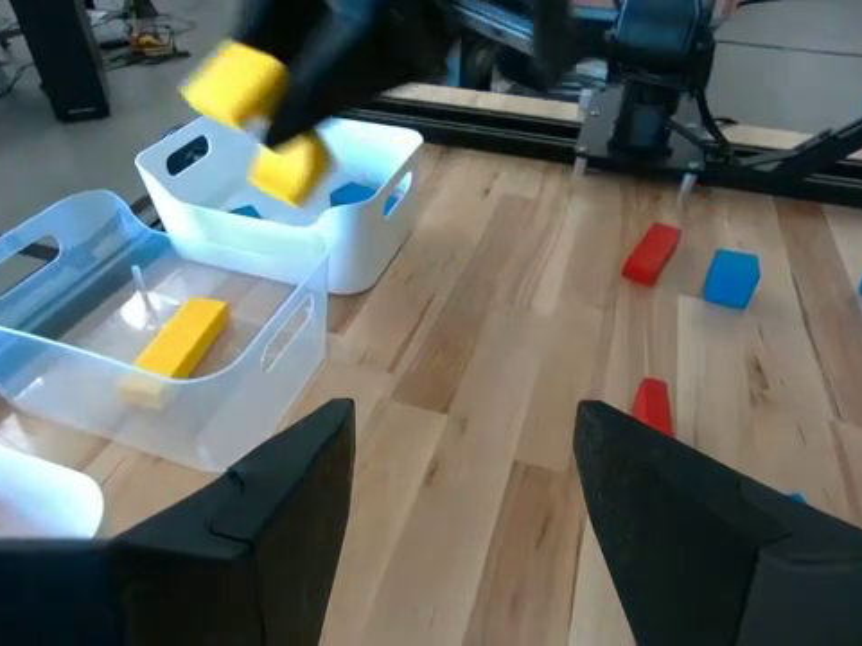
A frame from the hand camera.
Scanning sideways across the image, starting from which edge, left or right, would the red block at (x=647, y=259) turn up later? Left
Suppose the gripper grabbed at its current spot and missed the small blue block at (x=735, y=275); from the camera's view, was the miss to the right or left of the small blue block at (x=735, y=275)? Left
